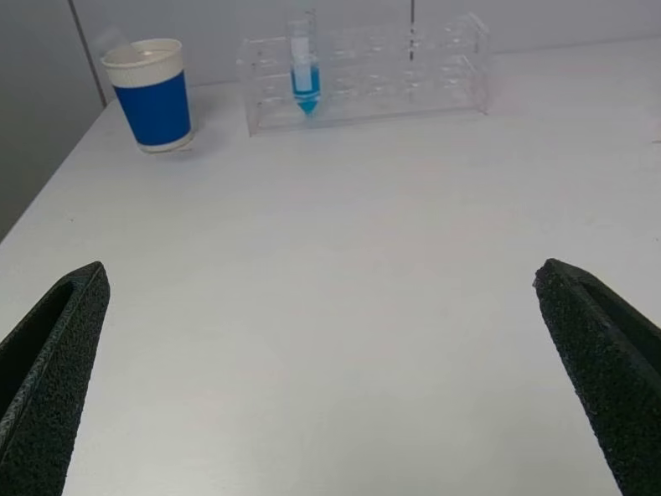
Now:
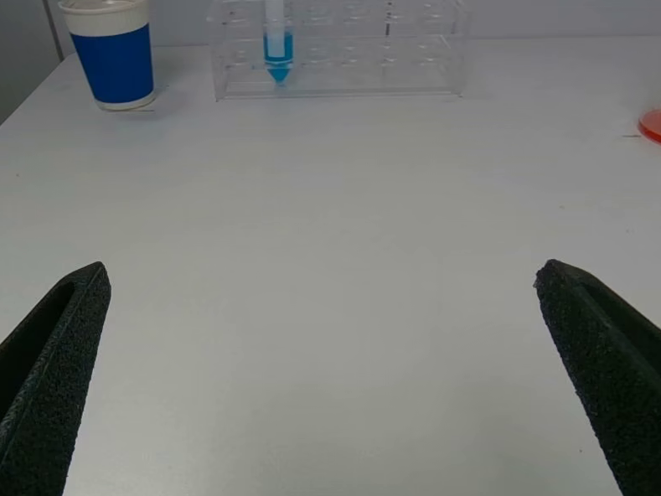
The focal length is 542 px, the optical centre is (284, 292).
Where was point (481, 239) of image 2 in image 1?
[508, 256]
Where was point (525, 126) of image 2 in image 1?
[551, 139]
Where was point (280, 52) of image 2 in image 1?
[307, 86]
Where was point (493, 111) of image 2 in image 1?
[519, 127]
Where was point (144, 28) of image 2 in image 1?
[179, 76]
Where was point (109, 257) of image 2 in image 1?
[155, 292]
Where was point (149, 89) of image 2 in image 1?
[187, 129]
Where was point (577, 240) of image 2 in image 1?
[606, 251]
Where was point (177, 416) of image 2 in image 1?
[223, 438]
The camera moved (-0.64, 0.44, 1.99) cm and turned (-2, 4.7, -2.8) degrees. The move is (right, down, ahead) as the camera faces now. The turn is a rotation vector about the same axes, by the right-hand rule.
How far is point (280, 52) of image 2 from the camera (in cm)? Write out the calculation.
In image 1: (307, 86)
Lens distortion: small
Without the rotation = (307, 86) rotated by (2, -4.7, 2.8) degrees = (273, 65)
Shift in y = 65 - 52 = 13 px
Pixels from centre = 65 - 292 = -227 px
Depth = (focal length * move down - pixels from centre * move ahead) / shift = (542 * 0.44 - (-227) * 1.99) / 13 = (238.48 - (-451.73)) / 13 = 690.21 / 13 = 53.1 cm
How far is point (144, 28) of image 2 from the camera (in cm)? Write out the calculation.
In image 1: (179, 76)
Lens distortion: small
Without the rotation = (179, 76) rotated by (2, -4.7, 2.8) degrees = (142, 43)
Shift in y = 43 - 28 = 15 px
Pixels from centre = 43 - 292 = -249 px
Depth = (focal length * move down - pixels from centre * move ahead) / shift = (542 * 0.44 - (-249) * 1.99) / 15 = (238.48 - (-495.51)) / 15 = 733.99 / 15 = 48.9 cm
